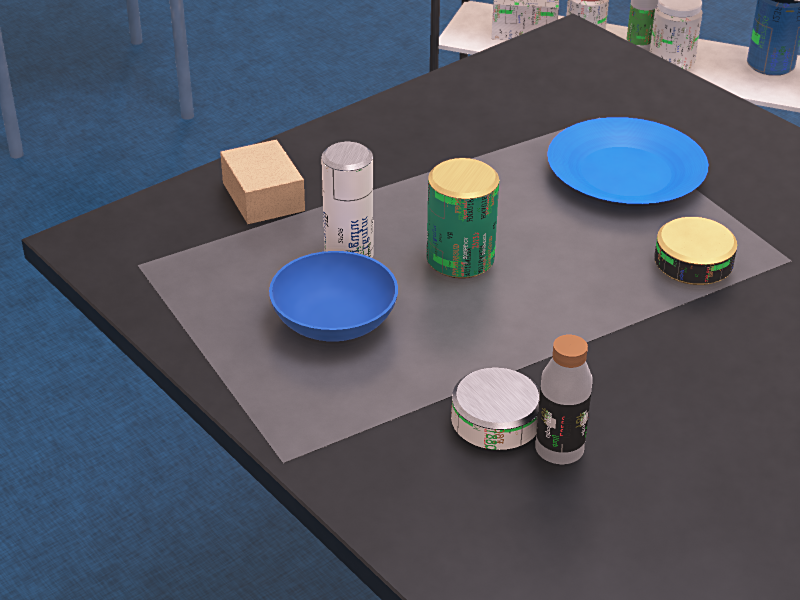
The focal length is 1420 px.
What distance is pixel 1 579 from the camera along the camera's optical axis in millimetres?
2106

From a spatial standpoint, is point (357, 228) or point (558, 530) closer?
point (558, 530)

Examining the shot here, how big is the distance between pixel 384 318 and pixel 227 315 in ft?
0.562

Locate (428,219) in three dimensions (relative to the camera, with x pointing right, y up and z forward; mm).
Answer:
(30, 85, 1506)

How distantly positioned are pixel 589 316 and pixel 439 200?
0.645 feet

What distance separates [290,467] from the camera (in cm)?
129.9

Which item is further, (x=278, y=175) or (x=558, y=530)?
(x=278, y=175)

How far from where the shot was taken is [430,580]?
119.5 cm

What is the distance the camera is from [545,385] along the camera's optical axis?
4.138 feet

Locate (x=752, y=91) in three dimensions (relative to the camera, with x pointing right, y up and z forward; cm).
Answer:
(60.5, 35.8, 244.2)

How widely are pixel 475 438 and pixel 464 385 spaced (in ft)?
0.179

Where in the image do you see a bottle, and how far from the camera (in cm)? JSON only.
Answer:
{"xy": [564, 402], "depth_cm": 125.8}

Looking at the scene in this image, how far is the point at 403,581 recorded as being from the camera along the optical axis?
1.194m

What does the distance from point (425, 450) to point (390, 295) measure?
203 mm

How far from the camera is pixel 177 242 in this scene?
1572 mm

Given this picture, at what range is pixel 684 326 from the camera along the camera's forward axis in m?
1.463

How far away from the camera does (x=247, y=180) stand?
1591mm

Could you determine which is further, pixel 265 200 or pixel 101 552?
pixel 101 552
